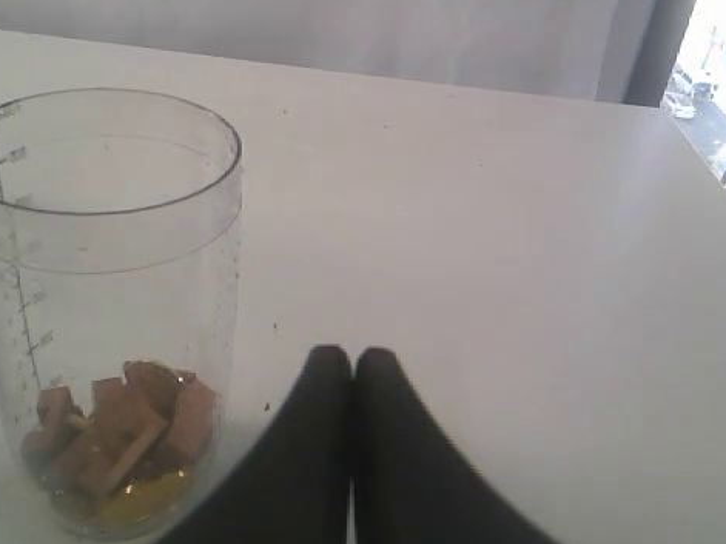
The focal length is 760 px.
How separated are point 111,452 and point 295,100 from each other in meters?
0.458

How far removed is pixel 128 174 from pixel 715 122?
1.898 metres

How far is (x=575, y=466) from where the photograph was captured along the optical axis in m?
0.340

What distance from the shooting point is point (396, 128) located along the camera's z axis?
625 millimetres

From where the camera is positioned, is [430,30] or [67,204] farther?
[430,30]

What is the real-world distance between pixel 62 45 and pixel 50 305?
1.975ft

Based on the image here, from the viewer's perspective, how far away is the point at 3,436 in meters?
0.322

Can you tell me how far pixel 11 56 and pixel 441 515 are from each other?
731 mm

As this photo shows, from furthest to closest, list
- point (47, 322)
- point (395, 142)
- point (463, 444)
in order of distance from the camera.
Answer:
point (395, 142) → point (463, 444) → point (47, 322)

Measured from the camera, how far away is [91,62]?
0.689m

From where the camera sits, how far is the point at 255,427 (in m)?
0.339

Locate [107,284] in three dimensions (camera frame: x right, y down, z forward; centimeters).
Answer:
(-6.9, 0.3, 20.4)

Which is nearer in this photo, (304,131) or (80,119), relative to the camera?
(80,119)

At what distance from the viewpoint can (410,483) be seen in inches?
3.18

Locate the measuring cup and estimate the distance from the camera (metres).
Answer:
[91,301], 0.206 metres

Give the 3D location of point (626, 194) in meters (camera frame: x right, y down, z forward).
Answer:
(0.194, -0.057, 0.564)

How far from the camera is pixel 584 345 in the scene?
1.347 ft

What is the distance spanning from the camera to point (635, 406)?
14.80 inches
